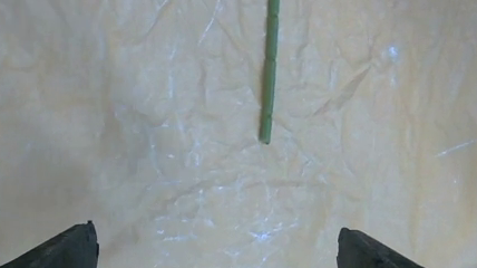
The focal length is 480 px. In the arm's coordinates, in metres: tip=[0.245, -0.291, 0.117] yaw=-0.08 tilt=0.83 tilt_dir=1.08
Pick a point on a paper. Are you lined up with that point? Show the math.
Paper: pixel (9, 54)
Where the gripper would land if it went straight down: (136, 191)
Error right in the image: about -0.055 m
Error up in the image: about 0.064 m
Image right, in the arm's axes = (cos(yaw), sin(yaw)) = (cos(-0.08), sin(-0.08)) = (0.997, -0.080)
Image up, in the arm's axes = (-sin(yaw), cos(yaw)) = (0.080, 0.997)
Move = error right * image right + error up * image up = -0.055 * (0.997, -0.080) + 0.064 * (0.080, 0.997) = (-0.050, 0.068) m
New position = tip + move = (0.245, -0.291) + (-0.050, 0.068) = (0.195, -0.223) m
Distance to move = sqrt((-0.050)^2 + 0.068^2) = 0.084 m
Lined up (within 0.02 m)? 0.084 >= 0.02, so no
